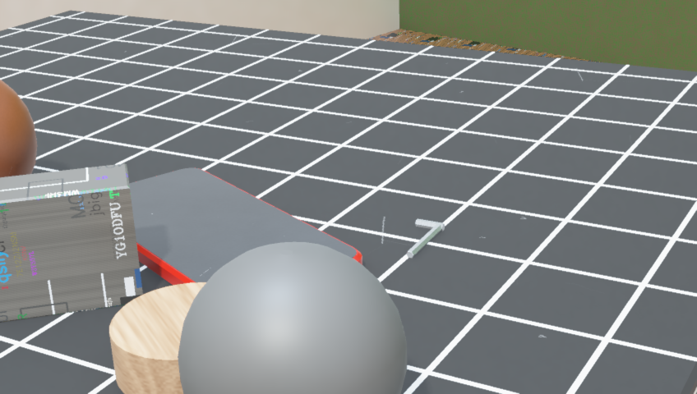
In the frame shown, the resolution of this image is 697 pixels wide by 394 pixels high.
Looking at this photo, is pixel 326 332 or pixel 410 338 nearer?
pixel 326 332

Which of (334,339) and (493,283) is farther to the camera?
(493,283)

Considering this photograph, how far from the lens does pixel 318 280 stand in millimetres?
294

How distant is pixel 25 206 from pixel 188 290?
0.070 metres

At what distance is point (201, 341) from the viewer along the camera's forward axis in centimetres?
29.4

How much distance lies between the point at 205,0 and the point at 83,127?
3.357 metres

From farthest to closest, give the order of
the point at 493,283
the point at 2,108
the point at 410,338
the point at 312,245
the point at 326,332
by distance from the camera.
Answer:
the point at 2,108 → the point at 493,283 → the point at 410,338 → the point at 312,245 → the point at 326,332

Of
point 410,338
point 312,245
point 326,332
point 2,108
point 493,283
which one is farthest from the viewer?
point 2,108

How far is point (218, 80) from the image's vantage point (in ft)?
2.351

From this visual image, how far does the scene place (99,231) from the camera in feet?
1.338

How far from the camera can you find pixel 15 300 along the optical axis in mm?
410

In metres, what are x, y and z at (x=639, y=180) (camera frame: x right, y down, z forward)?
(0.141, -0.008, 0.523)

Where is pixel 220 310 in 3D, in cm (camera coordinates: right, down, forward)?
(-3.5, 3.1, 29.3)

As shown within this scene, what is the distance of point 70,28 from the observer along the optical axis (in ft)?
2.887

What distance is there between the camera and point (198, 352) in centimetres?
29.4

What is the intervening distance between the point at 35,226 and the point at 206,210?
0.330 ft

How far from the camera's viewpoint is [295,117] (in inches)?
25.03

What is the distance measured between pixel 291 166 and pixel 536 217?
139 mm

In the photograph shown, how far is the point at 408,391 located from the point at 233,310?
0.090 m

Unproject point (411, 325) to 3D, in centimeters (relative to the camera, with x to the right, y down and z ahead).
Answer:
(2.3, 4.8, 39.8)

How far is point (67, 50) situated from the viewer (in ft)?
2.659

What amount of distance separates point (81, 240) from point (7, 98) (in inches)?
4.41

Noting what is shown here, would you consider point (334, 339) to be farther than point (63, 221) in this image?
No
